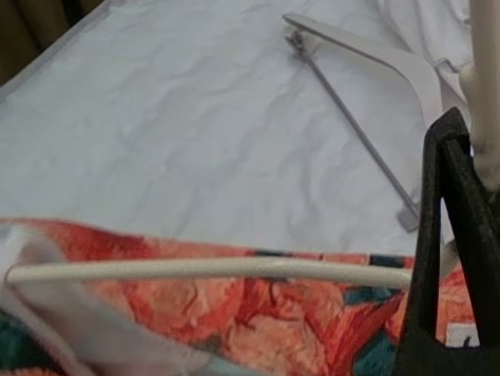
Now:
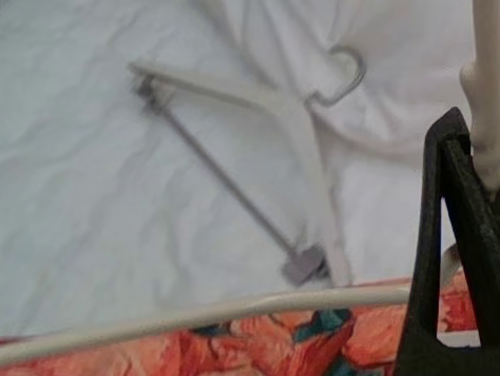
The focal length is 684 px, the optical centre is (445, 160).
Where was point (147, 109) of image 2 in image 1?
[295, 56]
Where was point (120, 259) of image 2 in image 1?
[261, 186]
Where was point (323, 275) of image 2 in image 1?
hidden
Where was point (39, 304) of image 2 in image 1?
[193, 214]
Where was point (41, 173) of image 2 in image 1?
[203, 103]
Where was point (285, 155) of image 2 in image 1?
[411, 114]
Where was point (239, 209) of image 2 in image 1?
[366, 157]
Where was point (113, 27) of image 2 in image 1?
out of view
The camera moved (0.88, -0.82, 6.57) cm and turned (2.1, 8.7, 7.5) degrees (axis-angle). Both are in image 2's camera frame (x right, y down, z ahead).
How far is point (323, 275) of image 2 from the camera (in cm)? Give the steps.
In image 1: hidden, so can't triangulate
Depth ≈ 80.2 cm
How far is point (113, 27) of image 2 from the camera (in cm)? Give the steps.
In image 1: out of view, so can't triangulate
Depth ≈ 100.0 cm
